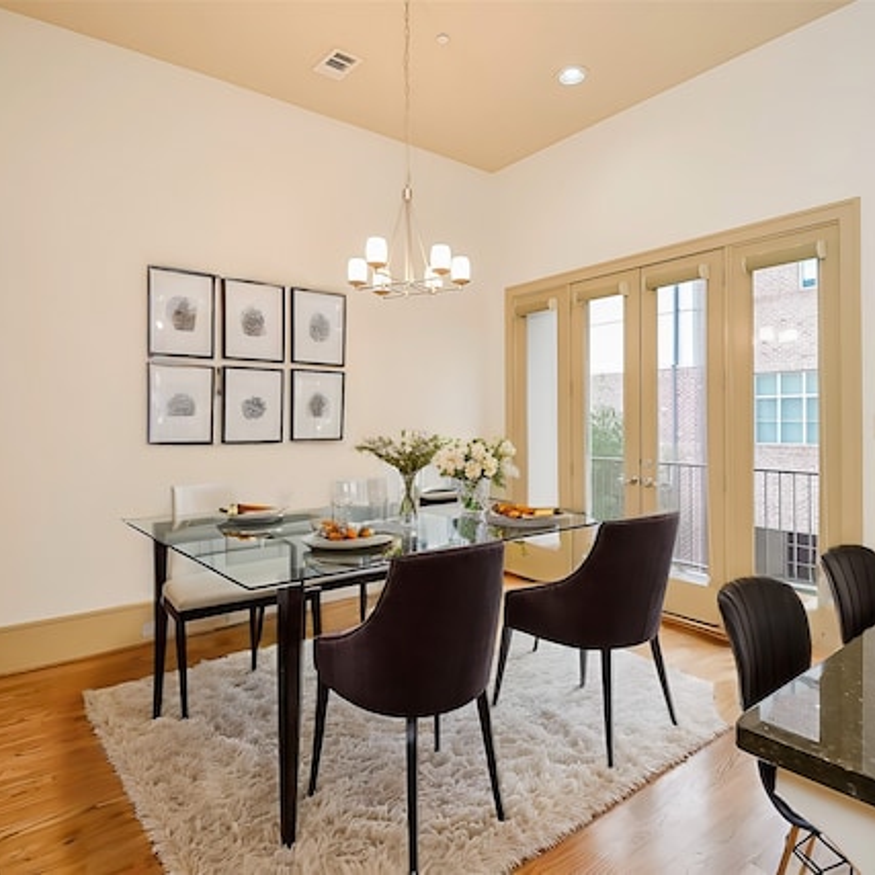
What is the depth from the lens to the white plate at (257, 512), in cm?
267.6
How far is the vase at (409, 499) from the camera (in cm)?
276.2
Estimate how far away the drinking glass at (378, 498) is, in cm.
301.6
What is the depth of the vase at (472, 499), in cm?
281.8
